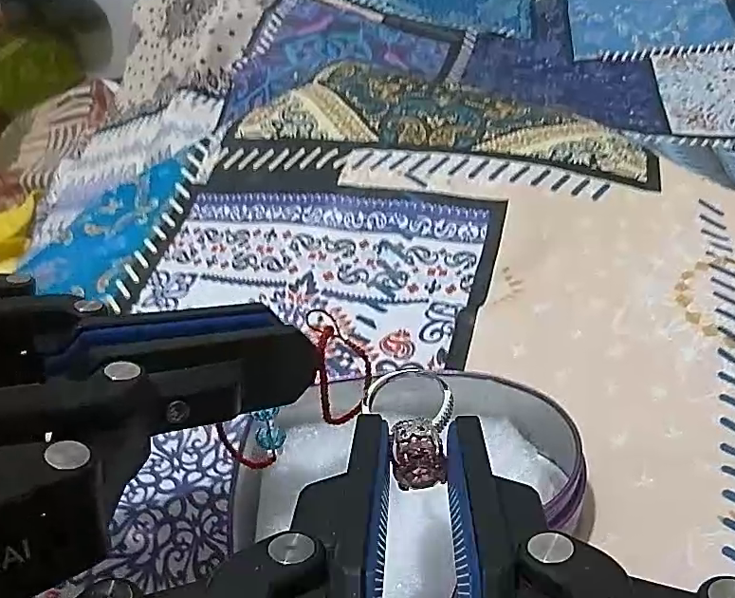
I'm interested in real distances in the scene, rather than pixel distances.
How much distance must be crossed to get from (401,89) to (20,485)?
314 mm

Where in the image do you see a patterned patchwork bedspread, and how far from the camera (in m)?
[664,327], 0.200 m

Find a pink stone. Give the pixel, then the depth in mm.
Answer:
(418, 452), 135 mm

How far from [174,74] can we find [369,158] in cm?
36.7

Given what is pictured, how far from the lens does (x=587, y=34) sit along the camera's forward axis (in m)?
0.560

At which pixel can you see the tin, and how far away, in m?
[569, 452], 0.143 m

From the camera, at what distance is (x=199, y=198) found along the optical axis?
0.318 meters

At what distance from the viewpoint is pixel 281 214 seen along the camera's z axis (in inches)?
11.41

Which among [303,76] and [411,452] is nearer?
[411,452]

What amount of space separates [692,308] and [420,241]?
0.402ft

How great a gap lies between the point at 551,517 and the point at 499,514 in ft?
0.175

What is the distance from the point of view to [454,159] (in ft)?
0.933

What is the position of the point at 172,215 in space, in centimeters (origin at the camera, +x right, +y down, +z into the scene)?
(-11.1, -4.6, 31.7)

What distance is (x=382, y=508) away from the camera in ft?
0.304

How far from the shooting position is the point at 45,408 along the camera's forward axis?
0.270ft

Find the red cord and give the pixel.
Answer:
[327, 383]

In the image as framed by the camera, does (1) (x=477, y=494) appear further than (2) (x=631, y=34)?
No

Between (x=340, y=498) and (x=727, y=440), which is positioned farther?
(x=727, y=440)

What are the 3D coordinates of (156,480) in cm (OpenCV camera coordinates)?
(-7.9, 6.7, 20.0)

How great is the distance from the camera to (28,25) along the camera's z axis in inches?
53.66

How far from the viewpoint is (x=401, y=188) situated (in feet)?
0.919
